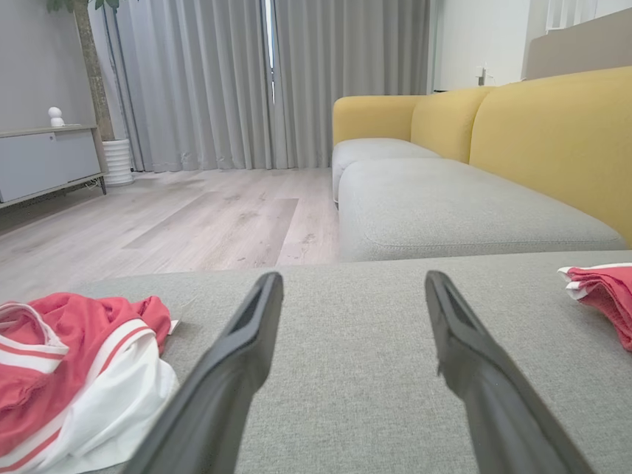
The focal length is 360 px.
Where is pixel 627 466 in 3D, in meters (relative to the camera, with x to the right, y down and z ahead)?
(0.183, 0.136, 0.182)

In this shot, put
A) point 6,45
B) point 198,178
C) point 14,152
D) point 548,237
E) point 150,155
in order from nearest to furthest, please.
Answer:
point 548,237
point 14,152
point 6,45
point 198,178
point 150,155

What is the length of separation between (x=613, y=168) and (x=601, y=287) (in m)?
0.65

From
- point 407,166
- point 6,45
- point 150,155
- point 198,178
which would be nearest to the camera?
point 407,166

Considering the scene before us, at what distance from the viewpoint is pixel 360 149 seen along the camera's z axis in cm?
203.1

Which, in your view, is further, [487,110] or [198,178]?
[198,178]

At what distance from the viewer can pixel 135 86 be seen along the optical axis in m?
3.54

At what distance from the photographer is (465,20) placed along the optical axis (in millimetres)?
2383

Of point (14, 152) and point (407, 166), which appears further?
point (14, 152)

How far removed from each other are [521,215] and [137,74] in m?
3.76

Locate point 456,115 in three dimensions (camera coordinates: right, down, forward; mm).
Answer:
(695, -601, 1741)

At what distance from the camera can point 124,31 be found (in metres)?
3.40

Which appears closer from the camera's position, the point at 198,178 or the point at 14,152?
the point at 14,152

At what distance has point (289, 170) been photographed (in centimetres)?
353.3

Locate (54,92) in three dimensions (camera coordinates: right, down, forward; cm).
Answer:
(-188.1, -104.5, 278.0)

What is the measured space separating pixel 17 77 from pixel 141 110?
3.909 feet

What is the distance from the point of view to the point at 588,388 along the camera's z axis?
0.23 meters

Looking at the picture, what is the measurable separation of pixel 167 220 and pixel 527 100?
5.991 ft

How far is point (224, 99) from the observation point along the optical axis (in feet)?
11.67

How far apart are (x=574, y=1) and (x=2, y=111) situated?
320.5cm

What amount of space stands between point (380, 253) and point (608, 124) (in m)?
0.63

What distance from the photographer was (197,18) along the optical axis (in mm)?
3363

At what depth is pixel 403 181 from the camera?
3.457ft
